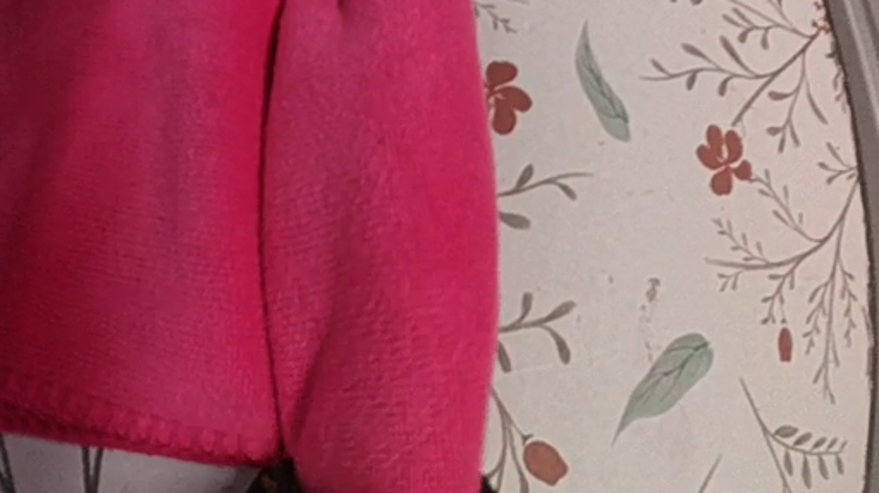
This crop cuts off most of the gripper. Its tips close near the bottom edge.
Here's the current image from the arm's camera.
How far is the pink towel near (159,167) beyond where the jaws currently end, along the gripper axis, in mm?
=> 27 millimeters.
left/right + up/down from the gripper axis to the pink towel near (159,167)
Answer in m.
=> 0.037 meters left, 0.050 meters up.
